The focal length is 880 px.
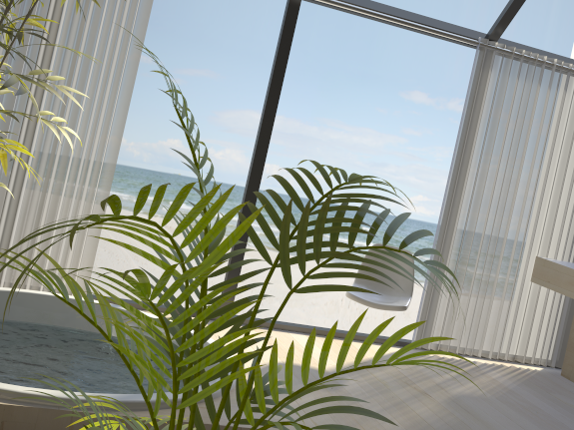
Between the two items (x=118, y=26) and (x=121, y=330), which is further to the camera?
(x=118, y=26)

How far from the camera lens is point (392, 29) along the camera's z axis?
15780 millimetres

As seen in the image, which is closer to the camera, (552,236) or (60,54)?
(60,54)

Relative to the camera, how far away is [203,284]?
1720 millimetres

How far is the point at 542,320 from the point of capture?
237 inches

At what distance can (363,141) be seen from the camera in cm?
1598

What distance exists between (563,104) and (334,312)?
35.4 feet

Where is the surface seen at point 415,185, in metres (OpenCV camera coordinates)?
(2.36, -0.55, 16.05)

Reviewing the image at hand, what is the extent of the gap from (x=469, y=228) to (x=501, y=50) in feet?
3.94

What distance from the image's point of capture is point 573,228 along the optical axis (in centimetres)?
600

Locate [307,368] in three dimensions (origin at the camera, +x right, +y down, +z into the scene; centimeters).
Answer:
(4, 29, 170)

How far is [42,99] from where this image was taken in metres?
4.94

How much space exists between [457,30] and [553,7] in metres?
11.0

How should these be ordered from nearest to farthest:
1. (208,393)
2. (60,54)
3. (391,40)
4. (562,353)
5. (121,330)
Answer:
(208,393), (121,330), (60,54), (562,353), (391,40)

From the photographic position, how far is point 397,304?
5091mm

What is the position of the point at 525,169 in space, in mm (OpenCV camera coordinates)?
(1609, -306, 5853)

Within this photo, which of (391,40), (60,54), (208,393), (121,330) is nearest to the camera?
(208,393)

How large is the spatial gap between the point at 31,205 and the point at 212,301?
11.2 feet

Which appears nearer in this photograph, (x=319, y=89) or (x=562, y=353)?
(x=562, y=353)

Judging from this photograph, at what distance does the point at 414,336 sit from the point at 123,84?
243 centimetres

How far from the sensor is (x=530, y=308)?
602 cm

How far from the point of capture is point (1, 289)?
14.8 ft

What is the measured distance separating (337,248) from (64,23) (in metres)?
11.5
